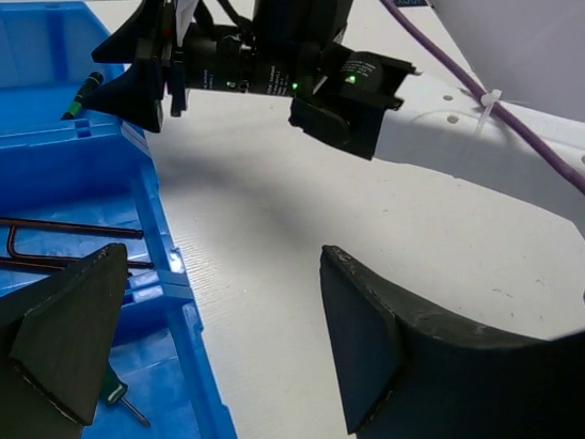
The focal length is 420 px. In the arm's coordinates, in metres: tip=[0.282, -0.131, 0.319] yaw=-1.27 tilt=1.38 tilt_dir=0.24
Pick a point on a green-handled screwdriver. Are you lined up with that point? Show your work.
Green-handled screwdriver: at (112, 392)
Spot straight below the gripper: (135, 361)
Gap right in the image ≈ -0.019 m
Gap up in the image ≈ -0.031 m
Image right, in the arm's axes = (cos(yaw), sin(yaw)) = (cos(-1.27), sin(-1.27)) = (0.296, -0.955)
Image up, in the arm's axes = (-sin(yaw), cos(yaw)) = (0.955, 0.296)
Move = gap right × image right + gap up × image up = -0.019 × (0.296, -0.955) + (-0.031) × (0.955, 0.296) = (-0.035, 0.009) m
Goal = tip + move = (0.282, -0.131) + (-0.035, 0.009) = (0.247, -0.122) m
Length of the move = √((-0.035)² + 0.009²) = 0.036 m
Lined up (within 0.02 m)? 0.036 ≥ 0.02, so no
